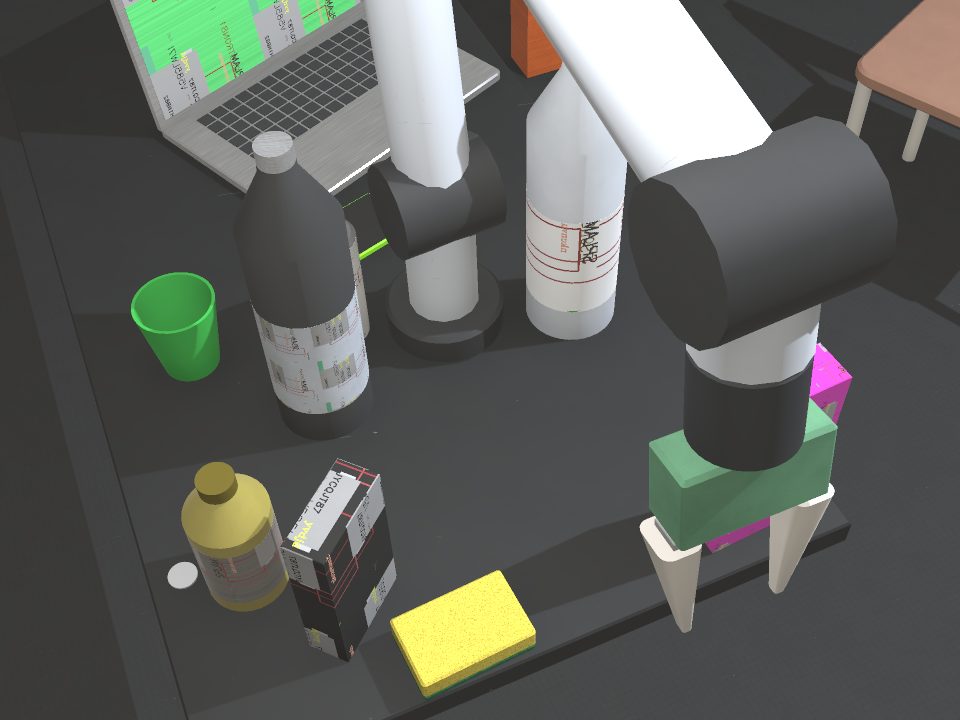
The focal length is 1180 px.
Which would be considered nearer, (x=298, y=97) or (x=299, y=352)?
(x=299, y=352)

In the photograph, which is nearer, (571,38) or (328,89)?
(571,38)

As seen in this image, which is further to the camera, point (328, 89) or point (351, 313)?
point (328, 89)

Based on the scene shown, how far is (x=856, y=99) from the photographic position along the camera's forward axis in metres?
2.151

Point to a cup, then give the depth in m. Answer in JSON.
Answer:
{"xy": [176, 312], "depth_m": 1.129}

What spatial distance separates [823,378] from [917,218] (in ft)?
5.902

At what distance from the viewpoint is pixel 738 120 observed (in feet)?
1.851

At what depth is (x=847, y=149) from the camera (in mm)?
548

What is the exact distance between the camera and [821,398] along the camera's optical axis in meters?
0.879

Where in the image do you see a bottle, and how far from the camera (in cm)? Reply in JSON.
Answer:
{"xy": [571, 213], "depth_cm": 101.7}

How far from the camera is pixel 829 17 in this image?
2.987 m

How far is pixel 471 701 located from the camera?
184.9 cm

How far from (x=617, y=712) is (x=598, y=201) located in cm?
107.5

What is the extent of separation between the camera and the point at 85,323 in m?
1.176

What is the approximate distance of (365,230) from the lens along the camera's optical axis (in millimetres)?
1239

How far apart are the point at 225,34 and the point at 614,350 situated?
60.2 cm

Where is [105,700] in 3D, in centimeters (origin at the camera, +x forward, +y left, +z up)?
(186.7, 59.5, -54.1)

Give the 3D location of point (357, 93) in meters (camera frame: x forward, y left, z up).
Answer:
(1.380, 0.144, 0.313)

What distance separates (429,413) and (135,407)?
0.278 metres
